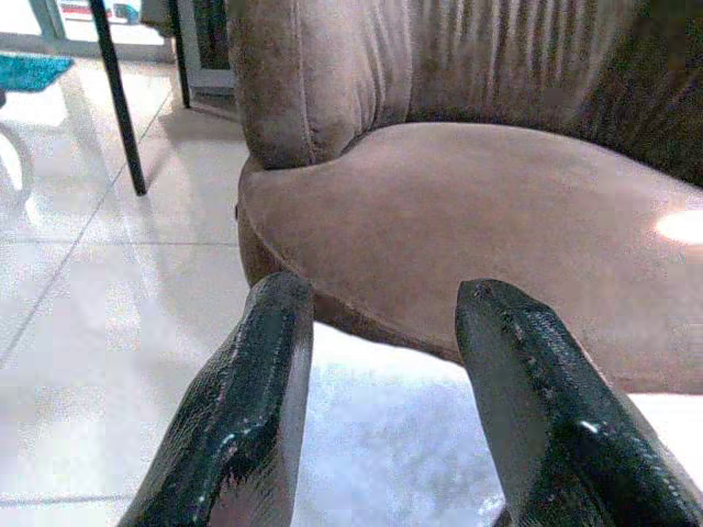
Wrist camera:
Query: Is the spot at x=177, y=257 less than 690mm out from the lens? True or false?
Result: False
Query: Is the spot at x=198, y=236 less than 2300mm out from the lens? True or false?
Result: True
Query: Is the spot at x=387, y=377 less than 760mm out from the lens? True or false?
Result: True
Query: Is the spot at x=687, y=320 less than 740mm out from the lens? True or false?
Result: True
